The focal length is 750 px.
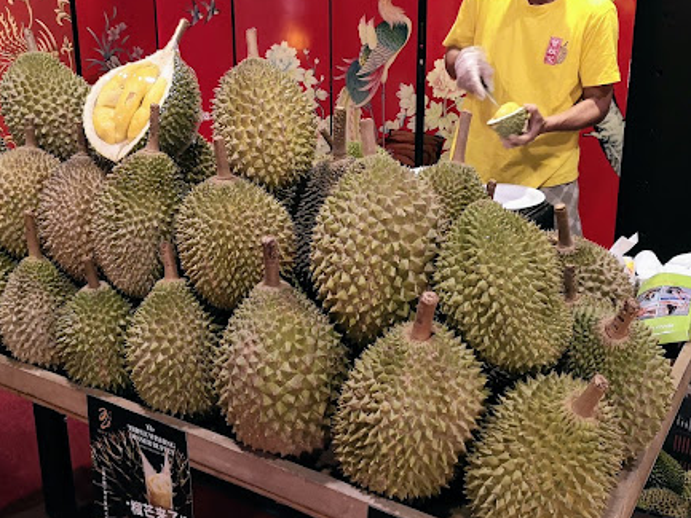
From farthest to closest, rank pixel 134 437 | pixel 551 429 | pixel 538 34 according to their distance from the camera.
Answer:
1. pixel 538 34
2. pixel 134 437
3. pixel 551 429

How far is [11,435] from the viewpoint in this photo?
253 cm

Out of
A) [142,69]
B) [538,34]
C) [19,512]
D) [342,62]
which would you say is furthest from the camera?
[342,62]

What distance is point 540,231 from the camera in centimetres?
115

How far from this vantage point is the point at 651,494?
178cm

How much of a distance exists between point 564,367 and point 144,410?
2.22 feet

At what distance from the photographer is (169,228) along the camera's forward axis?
133 centimetres

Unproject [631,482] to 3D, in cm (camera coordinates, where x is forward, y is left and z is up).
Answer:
(109, -40, -31)

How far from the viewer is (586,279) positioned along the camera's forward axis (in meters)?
1.32

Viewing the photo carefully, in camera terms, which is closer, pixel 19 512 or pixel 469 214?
pixel 469 214

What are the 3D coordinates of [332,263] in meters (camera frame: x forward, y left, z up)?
(1.12, 0.02, -0.01)

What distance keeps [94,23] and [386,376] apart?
4.54m

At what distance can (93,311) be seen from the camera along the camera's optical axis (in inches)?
52.9

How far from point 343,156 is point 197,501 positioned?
131 cm

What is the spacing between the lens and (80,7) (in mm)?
4741

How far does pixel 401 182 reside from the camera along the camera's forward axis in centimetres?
113

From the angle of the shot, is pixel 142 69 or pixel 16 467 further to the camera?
pixel 16 467

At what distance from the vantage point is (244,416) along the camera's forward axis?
1097 mm

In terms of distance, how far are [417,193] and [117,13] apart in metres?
4.48

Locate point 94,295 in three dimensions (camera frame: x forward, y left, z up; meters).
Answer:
(1.37, 0.46, -0.07)

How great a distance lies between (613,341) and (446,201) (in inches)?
13.1

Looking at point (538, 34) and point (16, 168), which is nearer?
point (16, 168)

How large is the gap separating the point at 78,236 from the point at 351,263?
61 cm
